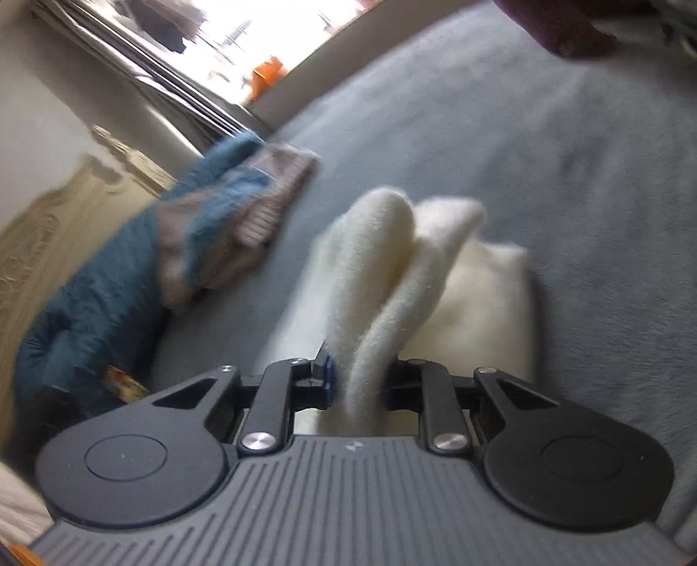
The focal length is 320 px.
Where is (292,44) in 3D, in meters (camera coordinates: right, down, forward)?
(-0.394, -1.497, 1.659)

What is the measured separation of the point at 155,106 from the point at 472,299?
214.4 cm

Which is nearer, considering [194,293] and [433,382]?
[433,382]

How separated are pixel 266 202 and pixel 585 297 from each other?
0.536m

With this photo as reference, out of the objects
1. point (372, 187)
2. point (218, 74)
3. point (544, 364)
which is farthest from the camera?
point (218, 74)

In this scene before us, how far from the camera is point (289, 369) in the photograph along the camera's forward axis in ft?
0.298

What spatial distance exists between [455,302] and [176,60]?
7.578 feet

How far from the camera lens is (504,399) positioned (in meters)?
0.072

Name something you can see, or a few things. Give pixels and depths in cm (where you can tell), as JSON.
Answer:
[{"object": "wooden headboard", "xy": [38, 231]}, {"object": "pinkish knit", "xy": [269, 205], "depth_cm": 57.7}, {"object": "teal jacket", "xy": [99, 296], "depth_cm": 76.8}, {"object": "white garment", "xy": [392, 261]}]

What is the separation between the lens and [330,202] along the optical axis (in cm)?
46.9

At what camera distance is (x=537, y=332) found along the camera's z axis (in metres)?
0.181

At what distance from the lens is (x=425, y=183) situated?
33.7cm

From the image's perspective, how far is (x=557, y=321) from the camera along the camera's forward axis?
176 mm

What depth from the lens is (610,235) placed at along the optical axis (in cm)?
16.9

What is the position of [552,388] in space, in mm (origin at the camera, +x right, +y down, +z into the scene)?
(116, 64, 159)

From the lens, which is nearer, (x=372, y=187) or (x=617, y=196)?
(x=617, y=196)

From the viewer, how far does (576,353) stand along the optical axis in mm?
157

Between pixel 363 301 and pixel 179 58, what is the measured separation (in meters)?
2.383
